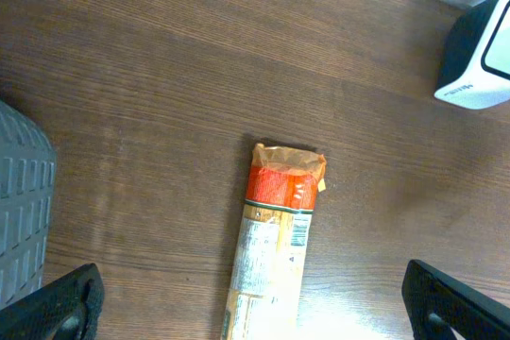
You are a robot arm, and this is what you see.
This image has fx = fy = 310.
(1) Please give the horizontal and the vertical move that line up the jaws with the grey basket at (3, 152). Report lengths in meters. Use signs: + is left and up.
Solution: +0.155, +0.000
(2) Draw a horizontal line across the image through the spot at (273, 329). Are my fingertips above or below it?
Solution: above
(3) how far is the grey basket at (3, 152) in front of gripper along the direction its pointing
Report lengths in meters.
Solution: 0.102
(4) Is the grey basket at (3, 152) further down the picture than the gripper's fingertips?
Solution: no
